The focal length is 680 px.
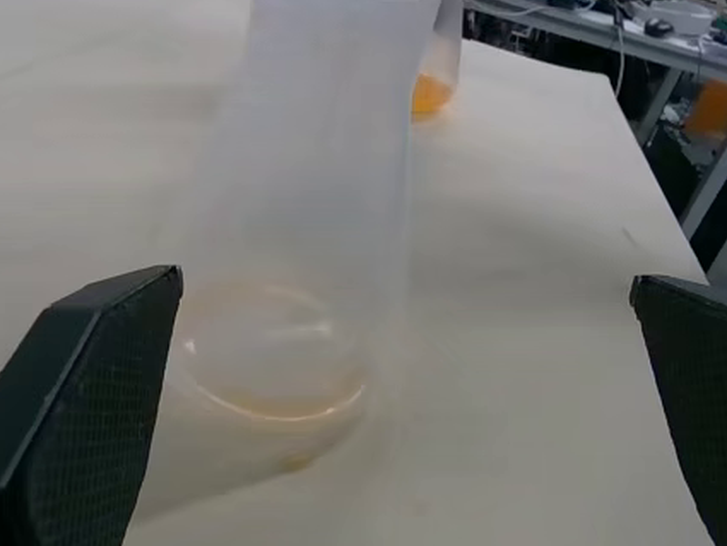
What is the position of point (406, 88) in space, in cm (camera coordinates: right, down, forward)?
(1.0, -4.5, 16.3)

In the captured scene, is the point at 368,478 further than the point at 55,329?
Yes

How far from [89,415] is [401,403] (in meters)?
0.16

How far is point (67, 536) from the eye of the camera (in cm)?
6.5

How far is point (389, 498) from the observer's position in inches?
7.32

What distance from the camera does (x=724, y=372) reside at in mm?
78

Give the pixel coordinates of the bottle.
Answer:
(305, 182)

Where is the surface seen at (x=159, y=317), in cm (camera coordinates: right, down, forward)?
(-2.8, 0.6, 9.1)

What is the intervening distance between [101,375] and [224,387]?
0.433 feet

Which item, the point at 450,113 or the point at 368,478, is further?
the point at 450,113

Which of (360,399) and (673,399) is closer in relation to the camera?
(673,399)

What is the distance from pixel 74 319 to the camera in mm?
75

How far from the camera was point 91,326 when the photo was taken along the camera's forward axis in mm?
73

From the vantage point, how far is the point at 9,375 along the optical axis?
6.6 centimetres

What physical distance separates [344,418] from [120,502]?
132 millimetres

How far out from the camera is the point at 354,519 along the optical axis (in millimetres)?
178

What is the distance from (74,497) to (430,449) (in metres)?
0.15

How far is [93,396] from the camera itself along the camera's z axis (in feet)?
0.23
